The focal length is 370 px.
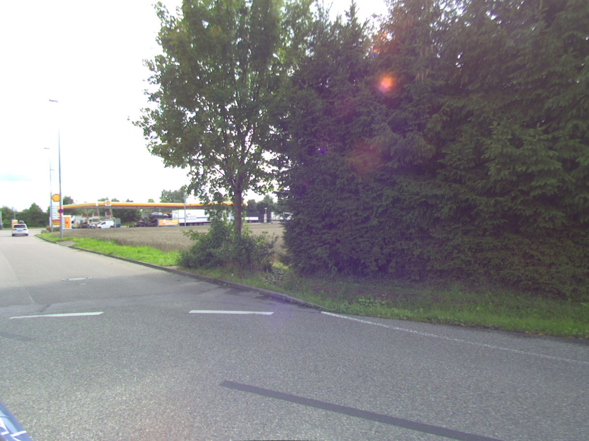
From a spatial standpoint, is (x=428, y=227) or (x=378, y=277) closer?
(x=428, y=227)

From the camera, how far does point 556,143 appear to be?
6.39 metres

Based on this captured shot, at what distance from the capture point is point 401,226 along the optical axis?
26.6 ft

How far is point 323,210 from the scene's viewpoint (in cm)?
865

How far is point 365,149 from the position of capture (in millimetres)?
8780

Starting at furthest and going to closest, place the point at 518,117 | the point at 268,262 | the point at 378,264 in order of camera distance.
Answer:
the point at 268,262
the point at 378,264
the point at 518,117

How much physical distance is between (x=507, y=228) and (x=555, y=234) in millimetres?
754

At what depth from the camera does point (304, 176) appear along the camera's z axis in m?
8.92

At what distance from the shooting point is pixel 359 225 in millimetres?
8461

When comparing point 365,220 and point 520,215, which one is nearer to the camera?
point 520,215

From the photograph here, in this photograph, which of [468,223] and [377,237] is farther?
[377,237]

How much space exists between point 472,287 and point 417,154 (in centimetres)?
291

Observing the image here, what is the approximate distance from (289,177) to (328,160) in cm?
171

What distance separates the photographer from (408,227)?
808 cm

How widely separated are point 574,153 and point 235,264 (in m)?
8.27

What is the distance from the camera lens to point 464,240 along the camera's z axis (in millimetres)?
7520

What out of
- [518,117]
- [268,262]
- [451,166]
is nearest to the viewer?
[518,117]

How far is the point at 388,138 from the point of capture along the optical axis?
730cm

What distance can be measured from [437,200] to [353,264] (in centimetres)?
256

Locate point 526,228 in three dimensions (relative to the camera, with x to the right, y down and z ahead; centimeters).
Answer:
(434, 14, 708)

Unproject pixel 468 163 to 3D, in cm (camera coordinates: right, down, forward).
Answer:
(329, -105, 709)

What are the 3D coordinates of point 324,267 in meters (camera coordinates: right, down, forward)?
(0.75, 1.15, 9.25)

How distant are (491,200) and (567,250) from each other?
1568mm
